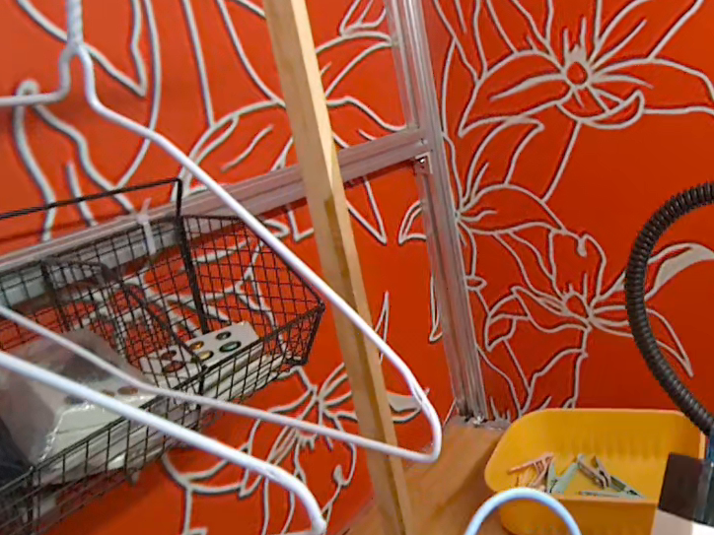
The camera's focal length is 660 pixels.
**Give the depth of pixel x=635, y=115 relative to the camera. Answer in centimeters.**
I'd estimate 71.3 cm.

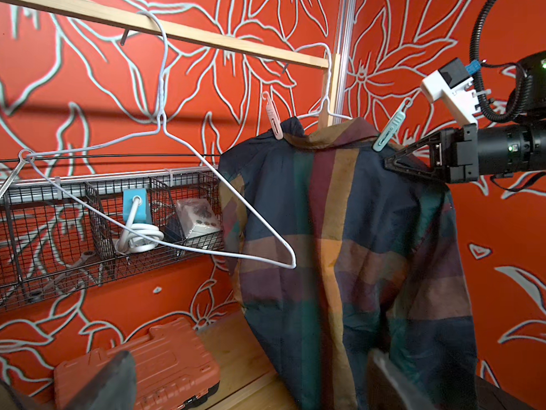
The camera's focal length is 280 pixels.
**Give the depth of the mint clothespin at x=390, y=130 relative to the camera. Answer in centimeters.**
I'd estimate 43.1 cm.

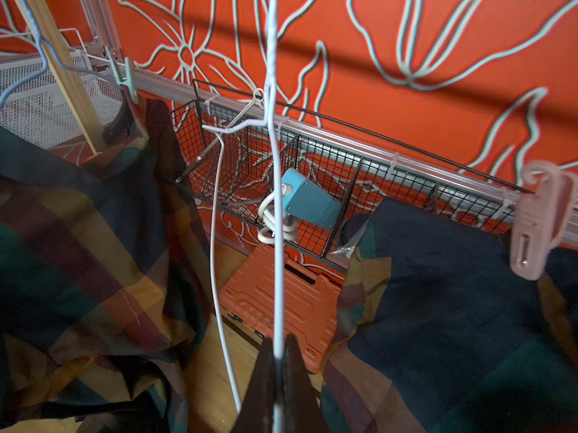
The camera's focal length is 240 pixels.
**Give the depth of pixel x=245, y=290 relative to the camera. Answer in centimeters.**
I'd estimate 57.1 cm.

